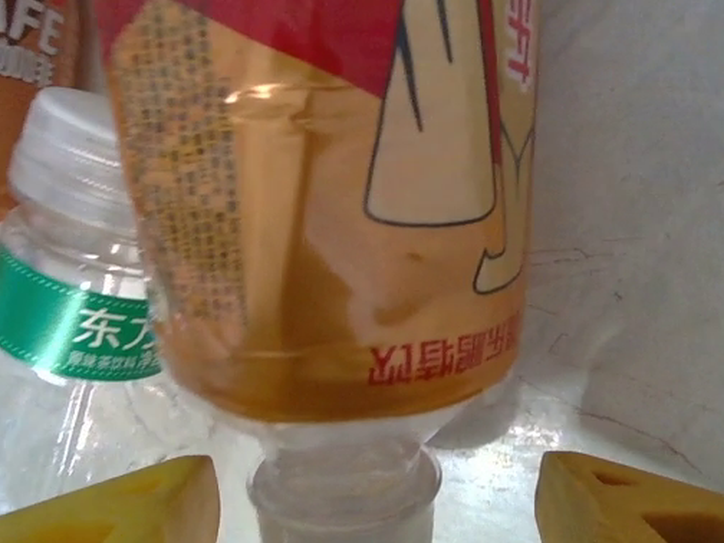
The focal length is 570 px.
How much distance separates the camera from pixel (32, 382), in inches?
About 4.2 in.

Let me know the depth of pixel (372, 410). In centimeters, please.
Approximately 6.6 cm.

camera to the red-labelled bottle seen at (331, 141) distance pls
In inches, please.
2.3 in from the camera.

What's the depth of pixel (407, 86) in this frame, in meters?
Close to 0.058 m.

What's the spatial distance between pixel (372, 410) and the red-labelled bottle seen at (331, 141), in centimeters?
Around 3.1 cm.

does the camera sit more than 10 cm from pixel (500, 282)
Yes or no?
No.

